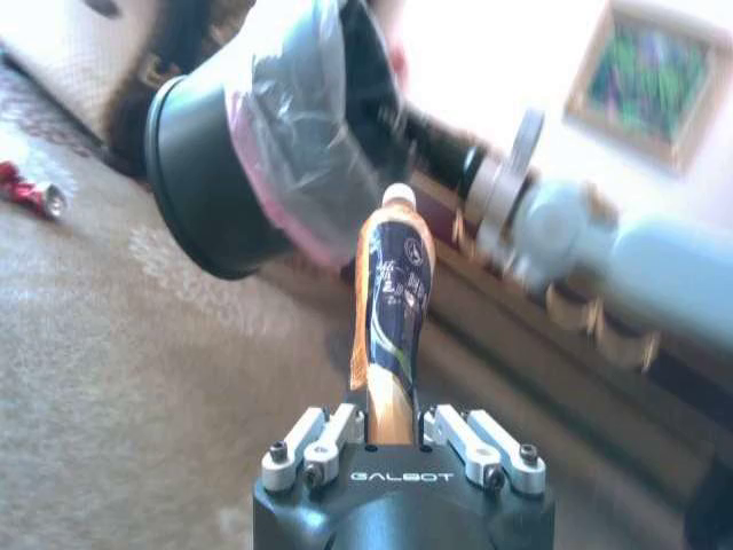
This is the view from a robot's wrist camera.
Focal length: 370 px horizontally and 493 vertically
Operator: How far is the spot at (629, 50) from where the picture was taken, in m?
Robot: 2.521m
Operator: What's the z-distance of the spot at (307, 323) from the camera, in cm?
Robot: 105.4cm
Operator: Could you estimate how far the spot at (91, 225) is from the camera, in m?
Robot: 0.813m
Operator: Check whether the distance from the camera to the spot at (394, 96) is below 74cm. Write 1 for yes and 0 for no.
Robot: 1
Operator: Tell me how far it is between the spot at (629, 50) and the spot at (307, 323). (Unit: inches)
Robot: 108.0in
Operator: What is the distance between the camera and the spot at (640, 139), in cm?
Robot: 250.8cm
